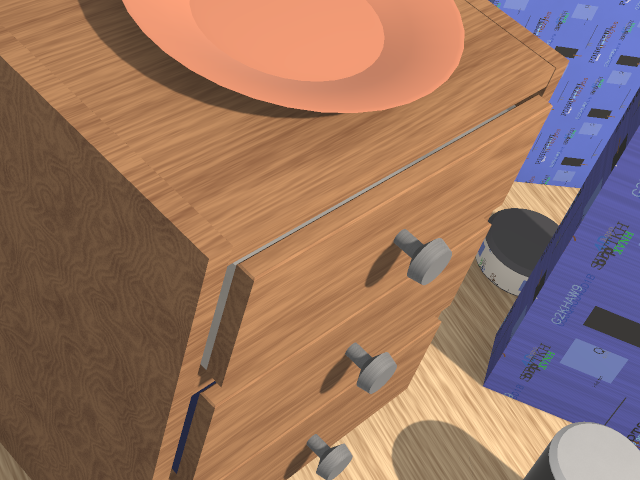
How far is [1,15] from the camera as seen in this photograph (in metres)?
0.554

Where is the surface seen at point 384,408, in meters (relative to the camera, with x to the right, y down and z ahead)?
(0.050, 0.131, 0.855)

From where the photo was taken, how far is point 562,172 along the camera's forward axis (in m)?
1.078

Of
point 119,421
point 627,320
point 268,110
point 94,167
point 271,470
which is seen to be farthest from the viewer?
point 627,320

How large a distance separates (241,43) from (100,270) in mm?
141

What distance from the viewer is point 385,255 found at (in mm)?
607

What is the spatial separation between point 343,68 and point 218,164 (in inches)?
4.20

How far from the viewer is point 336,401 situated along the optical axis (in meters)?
0.731

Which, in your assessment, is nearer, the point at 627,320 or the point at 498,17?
the point at 498,17

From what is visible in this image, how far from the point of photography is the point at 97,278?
1.827ft

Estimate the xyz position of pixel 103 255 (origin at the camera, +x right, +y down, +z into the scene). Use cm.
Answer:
(-10.7, 0.8, 54.3)

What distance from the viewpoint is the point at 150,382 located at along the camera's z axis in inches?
22.16

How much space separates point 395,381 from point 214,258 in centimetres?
35.9

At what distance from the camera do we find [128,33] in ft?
1.868

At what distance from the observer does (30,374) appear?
26.34 inches

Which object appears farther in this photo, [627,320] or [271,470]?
[627,320]

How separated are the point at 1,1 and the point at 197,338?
202 mm
